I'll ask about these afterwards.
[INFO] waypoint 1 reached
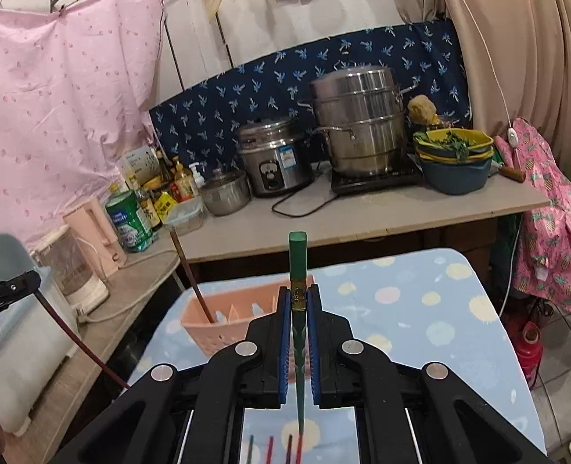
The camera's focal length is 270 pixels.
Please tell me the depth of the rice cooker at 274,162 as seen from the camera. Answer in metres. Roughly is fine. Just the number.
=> 0.89
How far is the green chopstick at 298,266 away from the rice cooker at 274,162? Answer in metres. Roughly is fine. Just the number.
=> 0.82
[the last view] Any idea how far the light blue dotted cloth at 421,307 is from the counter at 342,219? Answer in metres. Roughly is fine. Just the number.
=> 0.34
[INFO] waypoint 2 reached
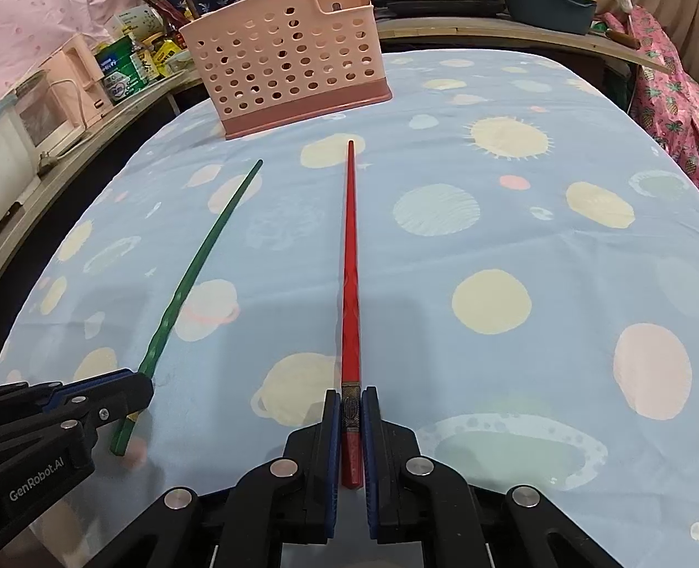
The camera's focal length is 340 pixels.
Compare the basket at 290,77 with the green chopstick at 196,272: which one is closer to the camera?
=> green chopstick
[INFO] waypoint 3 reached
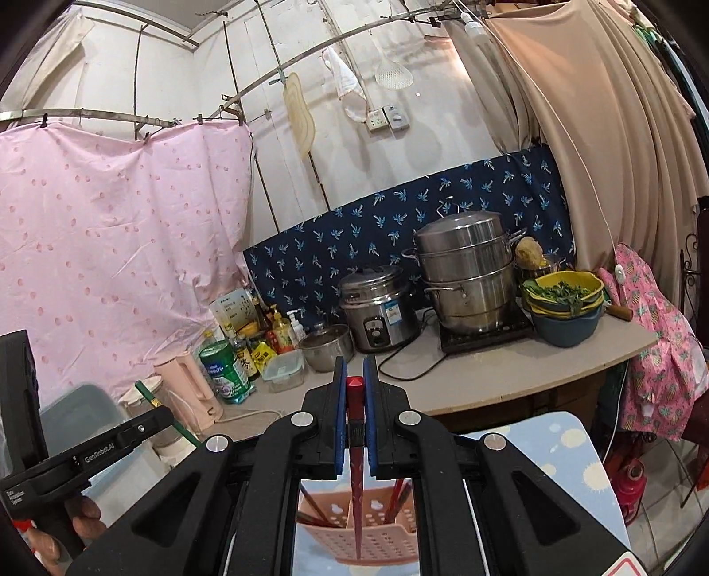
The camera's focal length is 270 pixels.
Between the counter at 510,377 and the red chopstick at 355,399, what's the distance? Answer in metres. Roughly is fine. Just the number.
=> 0.60
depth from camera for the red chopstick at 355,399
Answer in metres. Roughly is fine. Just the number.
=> 0.11
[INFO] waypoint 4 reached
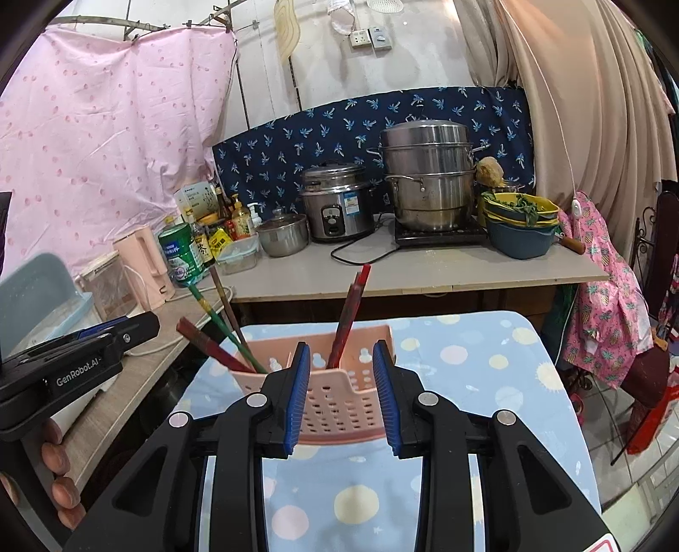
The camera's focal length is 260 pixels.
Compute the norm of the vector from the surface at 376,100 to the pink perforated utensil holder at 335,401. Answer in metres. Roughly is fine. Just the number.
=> 1.05
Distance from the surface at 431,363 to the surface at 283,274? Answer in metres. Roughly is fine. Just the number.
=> 0.51
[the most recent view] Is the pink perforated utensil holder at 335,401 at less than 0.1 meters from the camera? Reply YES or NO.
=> NO
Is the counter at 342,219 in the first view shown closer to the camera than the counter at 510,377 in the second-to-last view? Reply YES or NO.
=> NO
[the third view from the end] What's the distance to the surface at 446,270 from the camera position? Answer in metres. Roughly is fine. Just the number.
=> 0.16
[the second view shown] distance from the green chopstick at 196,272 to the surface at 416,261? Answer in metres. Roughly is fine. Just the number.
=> 0.13
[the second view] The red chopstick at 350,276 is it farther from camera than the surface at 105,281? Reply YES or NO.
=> NO
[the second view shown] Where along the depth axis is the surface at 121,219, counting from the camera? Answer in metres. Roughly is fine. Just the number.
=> 0.29
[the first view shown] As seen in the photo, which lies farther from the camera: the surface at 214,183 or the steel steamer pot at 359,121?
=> surface at 214,183
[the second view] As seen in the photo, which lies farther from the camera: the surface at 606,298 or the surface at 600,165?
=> surface at 600,165
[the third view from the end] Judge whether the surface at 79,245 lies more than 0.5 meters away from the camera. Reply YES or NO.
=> NO
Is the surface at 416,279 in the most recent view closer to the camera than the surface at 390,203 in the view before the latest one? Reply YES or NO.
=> YES
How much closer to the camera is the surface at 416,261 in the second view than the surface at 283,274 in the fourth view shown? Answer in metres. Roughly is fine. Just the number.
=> 0.60
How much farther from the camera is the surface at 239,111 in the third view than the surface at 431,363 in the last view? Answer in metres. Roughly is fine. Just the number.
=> 0.67
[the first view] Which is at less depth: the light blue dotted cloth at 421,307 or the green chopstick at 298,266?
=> green chopstick
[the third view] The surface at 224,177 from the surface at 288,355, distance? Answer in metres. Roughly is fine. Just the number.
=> 0.86
